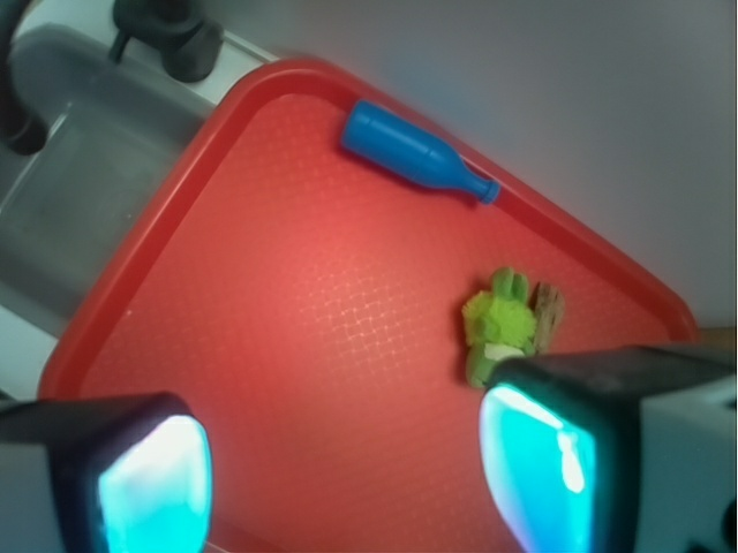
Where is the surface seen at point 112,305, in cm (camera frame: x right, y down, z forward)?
(-14.1, 1.4, 21.9)

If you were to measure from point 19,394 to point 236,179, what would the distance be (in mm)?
197

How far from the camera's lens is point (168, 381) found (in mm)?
225

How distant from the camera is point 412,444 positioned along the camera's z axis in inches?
9.61

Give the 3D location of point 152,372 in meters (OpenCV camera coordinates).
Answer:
(-0.119, 0.055, 0.225)

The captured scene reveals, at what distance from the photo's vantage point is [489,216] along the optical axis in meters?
0.273

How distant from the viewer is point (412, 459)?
243 mm

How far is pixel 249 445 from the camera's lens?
0.228 meters

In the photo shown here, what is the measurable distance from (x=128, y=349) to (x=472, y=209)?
24.5 cm

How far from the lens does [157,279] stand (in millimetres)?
232

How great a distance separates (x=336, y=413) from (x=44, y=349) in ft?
0.628

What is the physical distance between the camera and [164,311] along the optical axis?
23.0cm

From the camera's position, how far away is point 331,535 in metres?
0.229

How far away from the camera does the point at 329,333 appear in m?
0.246

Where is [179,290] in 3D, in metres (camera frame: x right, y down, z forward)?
(-0.106, 0.005, 0.234)

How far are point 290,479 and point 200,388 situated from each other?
0.257 ft

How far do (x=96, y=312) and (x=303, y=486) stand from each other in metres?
0.161

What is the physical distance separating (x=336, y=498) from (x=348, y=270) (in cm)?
14.5
